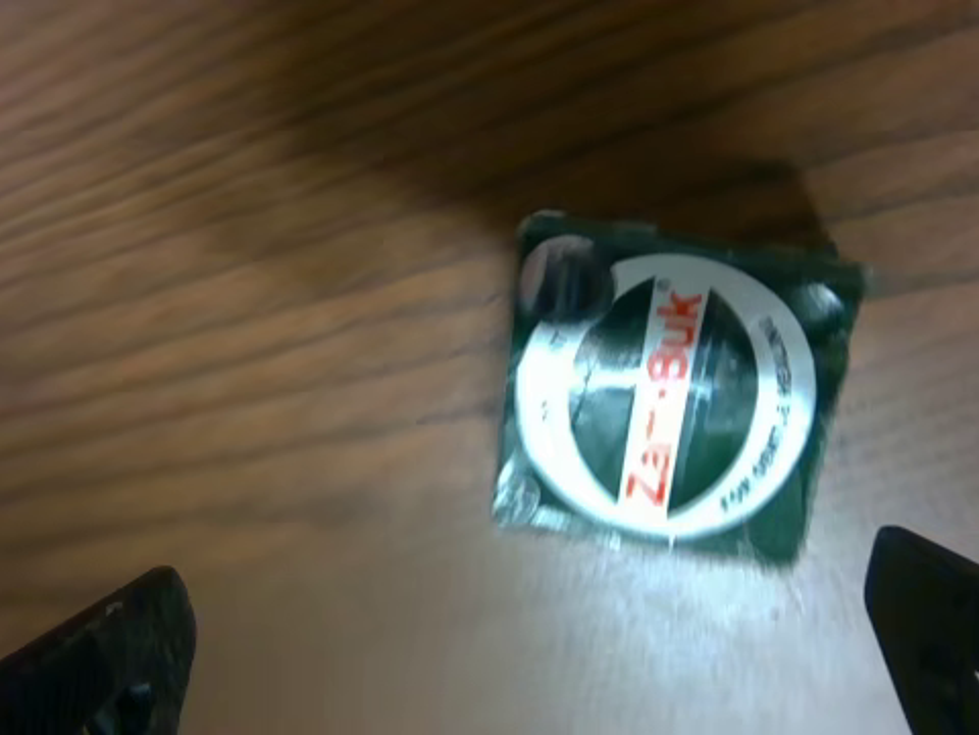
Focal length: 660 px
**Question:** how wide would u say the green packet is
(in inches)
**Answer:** Approximately 2.3 inches

